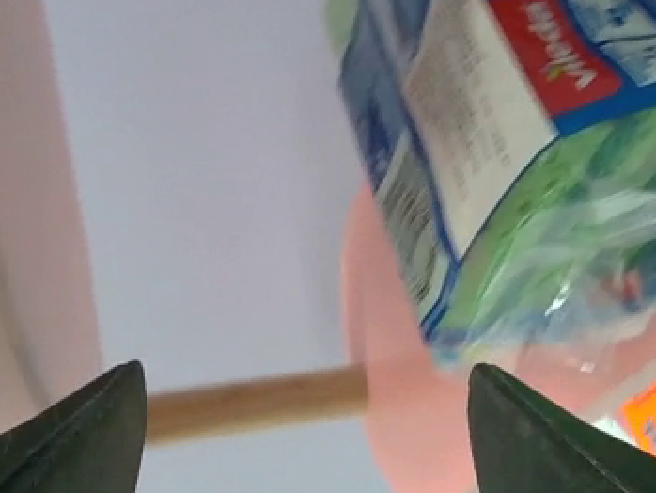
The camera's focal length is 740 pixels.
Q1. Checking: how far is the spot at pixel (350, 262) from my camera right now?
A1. 44.7 cm

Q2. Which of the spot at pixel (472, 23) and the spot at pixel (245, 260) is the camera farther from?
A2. the spot at pixel (245, 260)

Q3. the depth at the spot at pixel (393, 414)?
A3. 39.5 cm

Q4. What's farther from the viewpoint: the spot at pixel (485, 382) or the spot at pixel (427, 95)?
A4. the spot at pixel (427, 95)

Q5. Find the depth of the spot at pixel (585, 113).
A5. 12.4 cm

